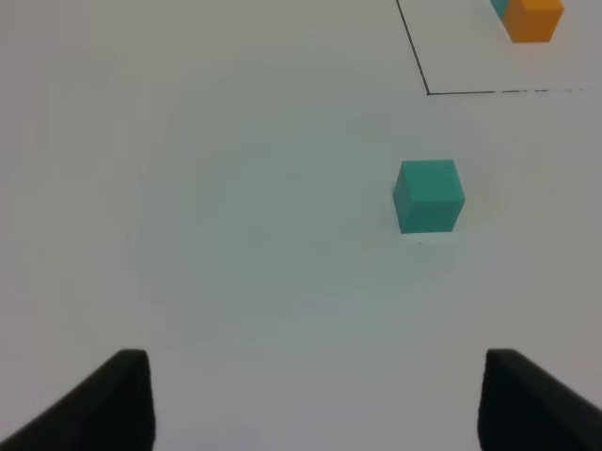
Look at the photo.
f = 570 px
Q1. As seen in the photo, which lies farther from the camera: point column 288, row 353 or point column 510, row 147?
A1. point column 510, row 147

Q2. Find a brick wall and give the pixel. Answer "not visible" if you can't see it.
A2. not visible

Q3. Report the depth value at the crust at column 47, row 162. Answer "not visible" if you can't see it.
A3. not visible

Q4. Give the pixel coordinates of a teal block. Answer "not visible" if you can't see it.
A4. column 430, row 196

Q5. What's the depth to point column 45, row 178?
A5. 44.4 cm

